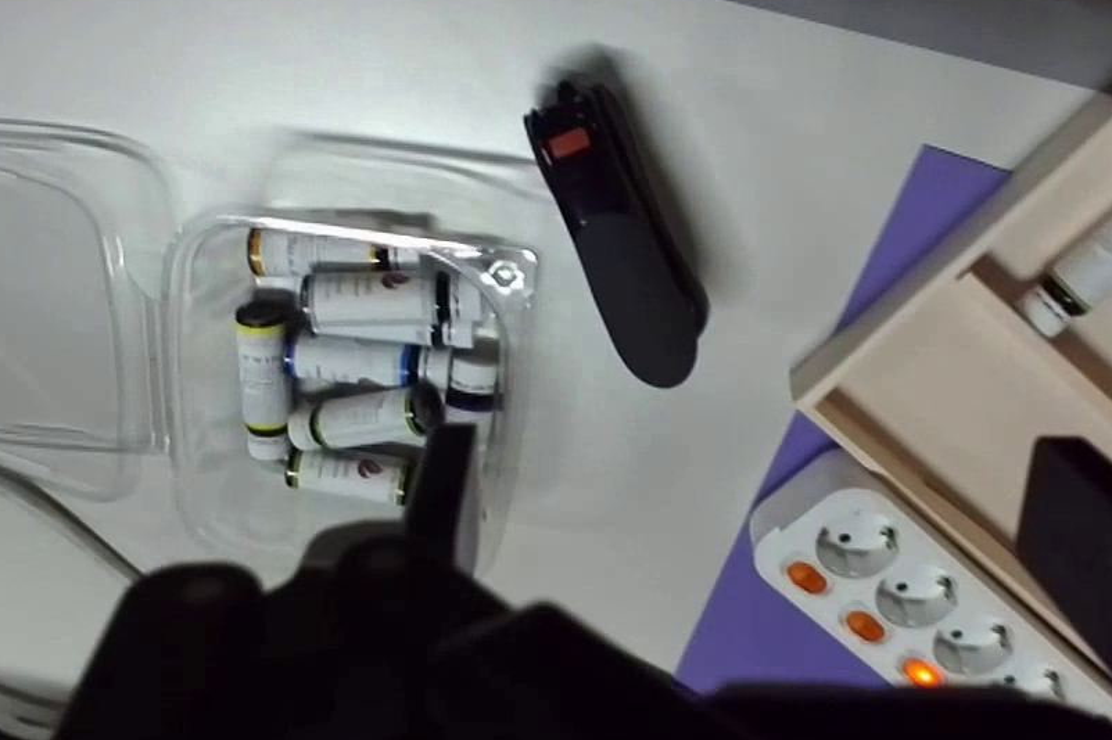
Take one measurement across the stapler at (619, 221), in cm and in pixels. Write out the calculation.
Real size ~ 13.4 cm
Endpoints: (561, 83), (686, 379)
Size in the image = sqrt((686 - 561)**2 + (379 - 83)**2) = 321 px
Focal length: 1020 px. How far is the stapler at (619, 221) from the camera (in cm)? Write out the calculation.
Distance = focal length * real size / size in the image = 1020 * 13.4 / 321 = 42.6 cm
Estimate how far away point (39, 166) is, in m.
0.468
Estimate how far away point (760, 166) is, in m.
0.444
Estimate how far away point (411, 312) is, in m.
0.442
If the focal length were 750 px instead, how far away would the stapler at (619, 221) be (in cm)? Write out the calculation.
Distance = focal length * real size / size in the image = 750 * 13.4 / 321 = 31.3 cm
